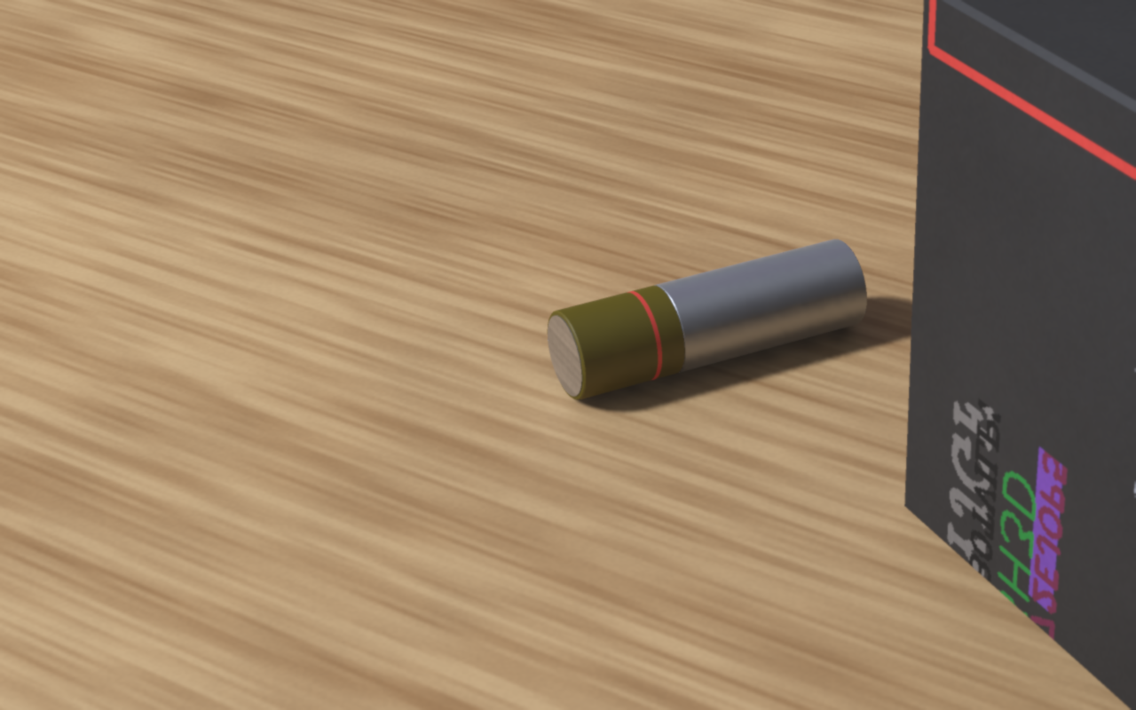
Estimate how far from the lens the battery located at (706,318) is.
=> I'd say 36.5cm.
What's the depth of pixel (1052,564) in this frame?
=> 30.5cm.
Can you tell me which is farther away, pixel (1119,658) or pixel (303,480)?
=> Pixel (303,480), it's more distant.
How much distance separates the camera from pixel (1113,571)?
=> 29.2cm.
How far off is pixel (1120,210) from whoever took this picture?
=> The depth is 27.1cm.
